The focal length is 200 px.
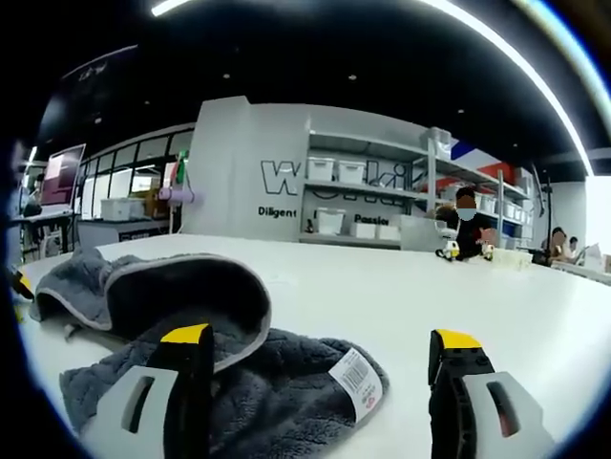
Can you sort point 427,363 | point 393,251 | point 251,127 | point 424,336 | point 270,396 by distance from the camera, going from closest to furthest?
point 270,396, point 427,363, point 424,336, point 393,251, point 251,127

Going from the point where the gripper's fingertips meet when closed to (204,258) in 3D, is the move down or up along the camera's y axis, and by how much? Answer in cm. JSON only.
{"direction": "up", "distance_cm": 4.2}

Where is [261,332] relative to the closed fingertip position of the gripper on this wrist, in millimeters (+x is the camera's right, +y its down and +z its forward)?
(-54, 14, 9)

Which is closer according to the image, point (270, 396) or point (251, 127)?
point (270, 396)

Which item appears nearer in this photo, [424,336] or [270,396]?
[270,396]

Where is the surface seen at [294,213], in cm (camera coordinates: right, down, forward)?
(-31.2, -33.5, 263.2)

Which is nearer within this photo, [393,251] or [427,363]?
[427,363]

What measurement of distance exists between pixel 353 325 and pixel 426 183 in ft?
9.730

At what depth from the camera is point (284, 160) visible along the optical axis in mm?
2549

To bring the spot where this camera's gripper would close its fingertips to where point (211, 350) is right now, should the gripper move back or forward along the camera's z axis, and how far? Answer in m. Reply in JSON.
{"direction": "back", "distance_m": 0.036}

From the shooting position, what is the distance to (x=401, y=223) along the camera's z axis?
4.497ft

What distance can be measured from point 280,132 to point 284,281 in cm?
266.7

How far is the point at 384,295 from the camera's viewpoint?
35.6 centimetres

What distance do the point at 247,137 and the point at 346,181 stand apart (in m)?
1.561

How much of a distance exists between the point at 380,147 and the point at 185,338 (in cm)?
249.5

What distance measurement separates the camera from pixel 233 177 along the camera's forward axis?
2446 millimetres

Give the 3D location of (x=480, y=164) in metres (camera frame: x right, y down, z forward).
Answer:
(3.056, -1.400, 2.703)

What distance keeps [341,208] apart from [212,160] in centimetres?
189.8

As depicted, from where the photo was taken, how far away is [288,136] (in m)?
2.518

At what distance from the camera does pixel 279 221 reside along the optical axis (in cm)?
263.0

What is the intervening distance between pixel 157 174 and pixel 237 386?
4.391m

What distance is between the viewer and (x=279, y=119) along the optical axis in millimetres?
2475

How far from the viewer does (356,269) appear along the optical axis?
0.547 m

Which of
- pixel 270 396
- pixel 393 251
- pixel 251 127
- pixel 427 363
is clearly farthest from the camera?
pixel 251 127

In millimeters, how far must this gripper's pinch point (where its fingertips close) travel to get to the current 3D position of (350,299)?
209

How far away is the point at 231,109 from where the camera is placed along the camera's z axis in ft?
7.455

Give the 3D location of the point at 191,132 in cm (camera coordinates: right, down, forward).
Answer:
(-237.6, -199.9, 284.5)
